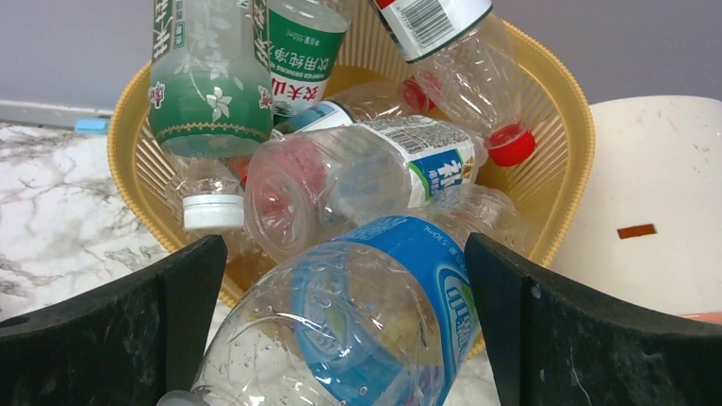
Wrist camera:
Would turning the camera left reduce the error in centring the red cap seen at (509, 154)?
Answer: No.
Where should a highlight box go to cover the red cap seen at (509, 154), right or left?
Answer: Right.
